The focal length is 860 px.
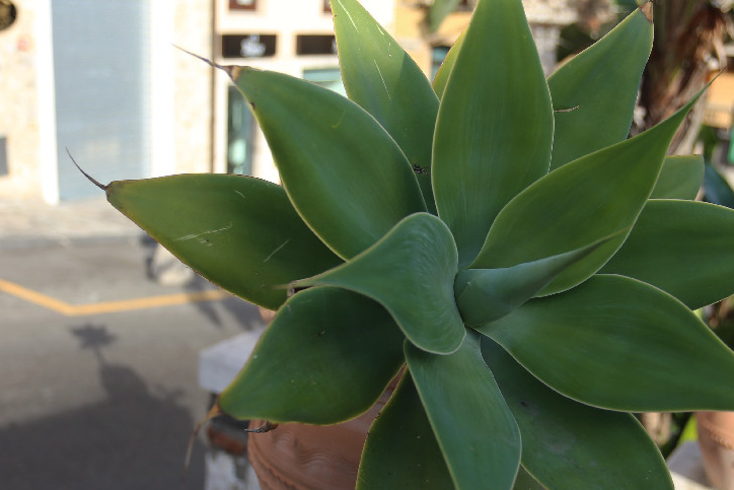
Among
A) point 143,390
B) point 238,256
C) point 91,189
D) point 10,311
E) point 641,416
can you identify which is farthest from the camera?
point 91,189

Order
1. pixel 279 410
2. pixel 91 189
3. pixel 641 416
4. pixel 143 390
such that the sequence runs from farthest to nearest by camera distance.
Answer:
pixel 91 189
pixel 143 390
pixel 641 416
pixel 279 410

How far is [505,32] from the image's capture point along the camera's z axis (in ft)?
3.80

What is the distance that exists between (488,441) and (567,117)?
1.80 ft

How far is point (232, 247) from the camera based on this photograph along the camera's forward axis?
3.76ft

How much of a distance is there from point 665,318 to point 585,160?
23 cm

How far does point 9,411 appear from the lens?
6535 mm

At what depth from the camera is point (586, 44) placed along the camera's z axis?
4.50 meters

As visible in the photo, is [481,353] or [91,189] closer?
[481,353]

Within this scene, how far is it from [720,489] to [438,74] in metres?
2.18

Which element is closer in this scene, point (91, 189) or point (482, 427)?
point (482, 427)

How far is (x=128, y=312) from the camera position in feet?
29.6

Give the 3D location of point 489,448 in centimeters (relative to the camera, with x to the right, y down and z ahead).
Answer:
(14, 23, 98)

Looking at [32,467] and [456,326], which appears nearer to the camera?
[456,326]

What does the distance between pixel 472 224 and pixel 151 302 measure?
28.1 ft

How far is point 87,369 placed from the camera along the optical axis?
744 centimetres

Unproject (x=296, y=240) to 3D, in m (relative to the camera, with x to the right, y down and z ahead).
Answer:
(-0.09, 0.00, 1.17)

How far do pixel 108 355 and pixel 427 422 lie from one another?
23.4 feet

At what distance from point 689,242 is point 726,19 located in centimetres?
282

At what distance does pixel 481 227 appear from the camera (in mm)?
1230

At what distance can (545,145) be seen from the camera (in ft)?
3.95

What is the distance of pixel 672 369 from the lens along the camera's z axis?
1034 millimetres

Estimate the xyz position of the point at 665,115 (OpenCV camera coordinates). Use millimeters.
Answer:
(1260, -549, 3550)
